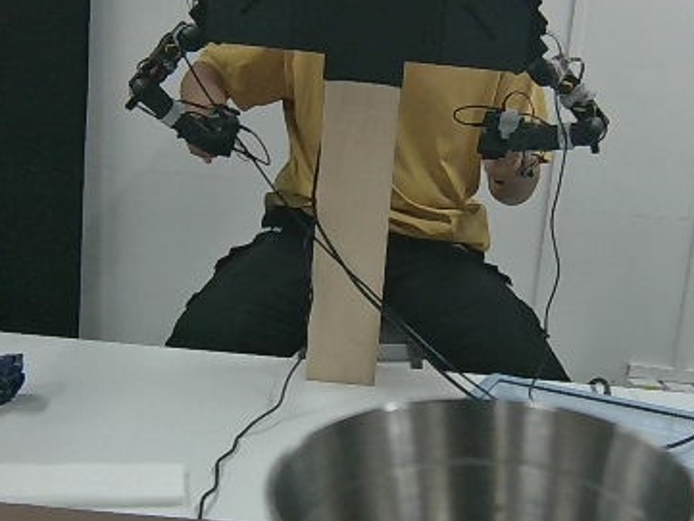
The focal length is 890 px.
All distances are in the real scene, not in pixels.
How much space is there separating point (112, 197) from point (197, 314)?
111.9 cm

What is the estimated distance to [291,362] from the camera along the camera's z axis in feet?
4.133

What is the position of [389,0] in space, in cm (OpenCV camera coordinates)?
(5.2, -31.6, 109.3)

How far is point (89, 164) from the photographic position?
2.395 metres

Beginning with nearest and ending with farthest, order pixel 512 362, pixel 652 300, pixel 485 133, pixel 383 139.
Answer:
pixel 383 139, pixel 485 133, pixel 512 362, pixel 652 300

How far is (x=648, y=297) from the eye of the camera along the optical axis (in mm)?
2489

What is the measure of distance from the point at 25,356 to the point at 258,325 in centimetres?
33.7

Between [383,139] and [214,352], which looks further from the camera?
[214,352]

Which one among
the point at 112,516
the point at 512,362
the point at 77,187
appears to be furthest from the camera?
the point at 77,187

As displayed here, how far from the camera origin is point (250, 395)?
111.7 centimetres

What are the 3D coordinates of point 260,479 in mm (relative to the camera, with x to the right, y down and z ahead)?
(-86, 218, 889)

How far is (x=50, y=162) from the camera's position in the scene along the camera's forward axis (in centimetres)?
228.7

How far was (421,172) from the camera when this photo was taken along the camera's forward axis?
1591mm

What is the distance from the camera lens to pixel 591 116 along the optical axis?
114.2 centimetres

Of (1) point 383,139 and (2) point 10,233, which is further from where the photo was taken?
(2) point 10,233

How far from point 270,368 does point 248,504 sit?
0.406 meters

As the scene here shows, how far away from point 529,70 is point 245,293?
562mm

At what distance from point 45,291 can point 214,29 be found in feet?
4.631

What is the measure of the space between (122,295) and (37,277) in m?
0.229

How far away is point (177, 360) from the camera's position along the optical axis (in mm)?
1231

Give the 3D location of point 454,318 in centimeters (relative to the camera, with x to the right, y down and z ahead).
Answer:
(17.9, 9.6, 147.9)

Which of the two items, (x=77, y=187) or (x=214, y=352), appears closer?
(x=214, y=352)

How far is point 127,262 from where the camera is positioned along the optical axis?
244.7cm
